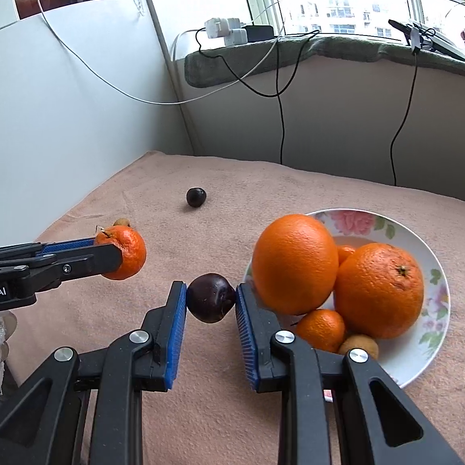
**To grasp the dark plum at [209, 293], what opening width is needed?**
Around 2 centimetres.

